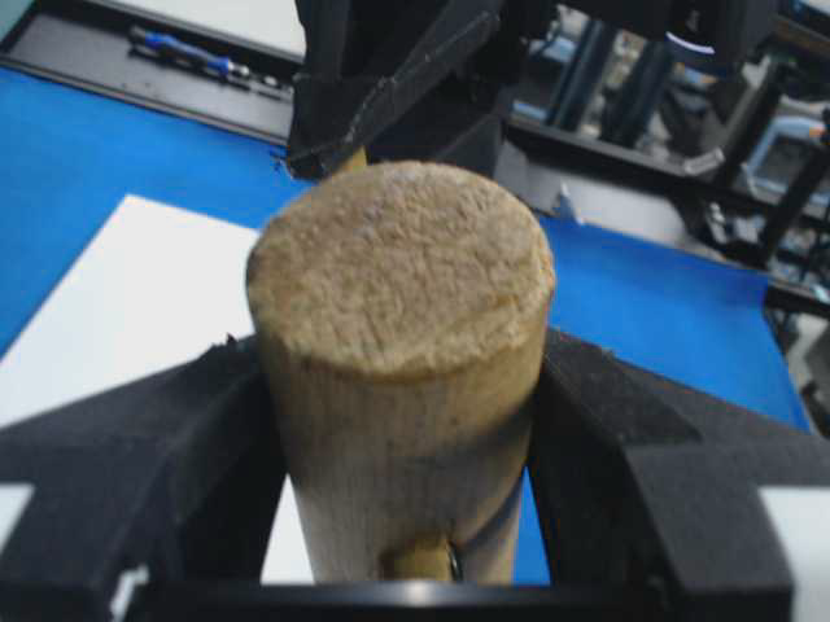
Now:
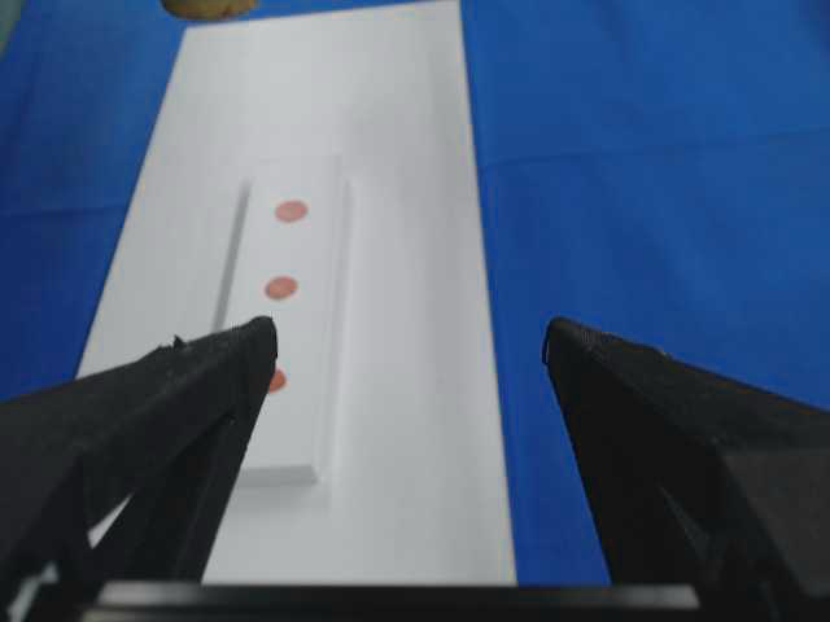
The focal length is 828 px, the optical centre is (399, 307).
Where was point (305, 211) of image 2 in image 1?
hidden
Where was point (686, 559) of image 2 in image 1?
on the gripper
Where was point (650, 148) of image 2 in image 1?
hidden
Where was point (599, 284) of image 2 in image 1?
out of view
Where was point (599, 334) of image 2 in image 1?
on the gripper
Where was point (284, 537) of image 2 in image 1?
out of view
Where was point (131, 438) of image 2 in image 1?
on the gripper
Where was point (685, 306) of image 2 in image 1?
out of view
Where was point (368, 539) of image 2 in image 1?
out of view
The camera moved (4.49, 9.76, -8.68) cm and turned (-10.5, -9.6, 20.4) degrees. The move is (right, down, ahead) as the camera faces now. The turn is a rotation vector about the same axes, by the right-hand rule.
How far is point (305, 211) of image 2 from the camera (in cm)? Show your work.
In image 1: hidden, so can't triangulate
Depth by eye ≈ 49.5 cm
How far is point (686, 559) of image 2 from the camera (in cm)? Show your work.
In image 1: it moves with the camera, so can't triangulate
Depth by eye ≈ 12.3 cm
